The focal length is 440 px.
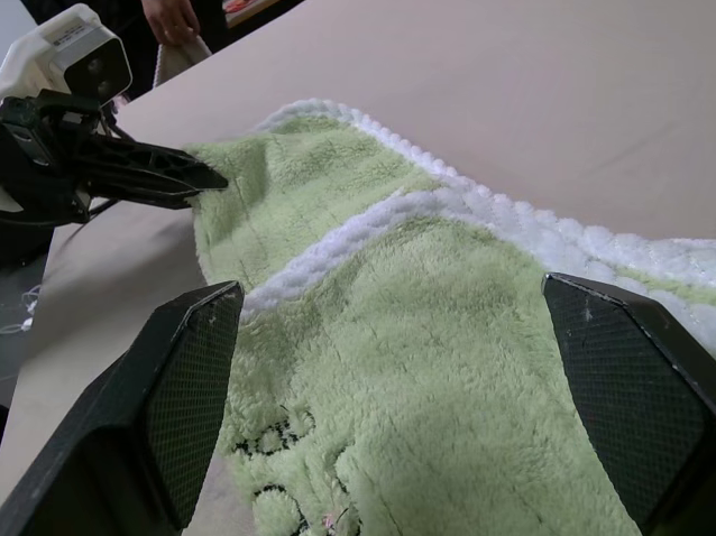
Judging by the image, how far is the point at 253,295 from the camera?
14.1 cm

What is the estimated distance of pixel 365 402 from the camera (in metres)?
0.121

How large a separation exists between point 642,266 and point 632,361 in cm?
6.8

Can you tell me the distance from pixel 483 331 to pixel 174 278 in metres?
0.181

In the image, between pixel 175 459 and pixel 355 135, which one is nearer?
pixel 175 459

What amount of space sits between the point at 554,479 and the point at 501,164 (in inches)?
5.22

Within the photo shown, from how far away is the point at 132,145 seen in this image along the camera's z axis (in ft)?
0.714

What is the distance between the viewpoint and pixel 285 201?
0.736 feet

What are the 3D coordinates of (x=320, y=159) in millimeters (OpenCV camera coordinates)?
(-20, -57, 234)

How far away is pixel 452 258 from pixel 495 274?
0.014m

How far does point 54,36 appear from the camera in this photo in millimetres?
230

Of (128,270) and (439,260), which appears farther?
(128,270)

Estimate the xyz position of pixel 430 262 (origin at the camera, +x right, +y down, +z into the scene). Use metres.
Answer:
(0.022, -0.002, 0.137)

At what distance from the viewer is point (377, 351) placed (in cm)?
13.0

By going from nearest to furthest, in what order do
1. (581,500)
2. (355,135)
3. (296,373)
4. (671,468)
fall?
(671,468), (581,500), (296,373), (355,135)

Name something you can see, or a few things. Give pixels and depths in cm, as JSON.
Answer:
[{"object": "grey motif", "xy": [274, 446], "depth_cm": 12.0}]

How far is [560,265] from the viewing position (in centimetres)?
13.0

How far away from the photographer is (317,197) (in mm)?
215
